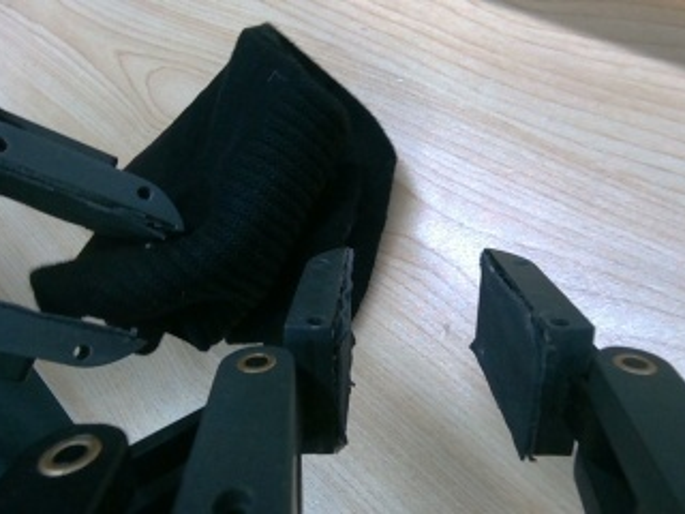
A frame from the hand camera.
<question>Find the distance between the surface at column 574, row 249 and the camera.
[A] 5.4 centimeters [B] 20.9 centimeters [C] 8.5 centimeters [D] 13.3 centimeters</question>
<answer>[D]</answer>
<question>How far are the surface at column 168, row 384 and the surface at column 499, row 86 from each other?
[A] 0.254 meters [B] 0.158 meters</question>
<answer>[B]</answer>
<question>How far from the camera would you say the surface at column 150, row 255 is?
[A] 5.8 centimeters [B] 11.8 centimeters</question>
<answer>[B]</answer>
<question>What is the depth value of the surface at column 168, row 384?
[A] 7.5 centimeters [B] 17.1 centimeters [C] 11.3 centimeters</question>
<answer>[B]</answer>
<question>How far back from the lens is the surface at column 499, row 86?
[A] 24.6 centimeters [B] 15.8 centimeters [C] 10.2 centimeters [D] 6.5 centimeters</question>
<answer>[B]</answer>
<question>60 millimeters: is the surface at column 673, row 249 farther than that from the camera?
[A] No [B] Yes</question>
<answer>[B]</answer>
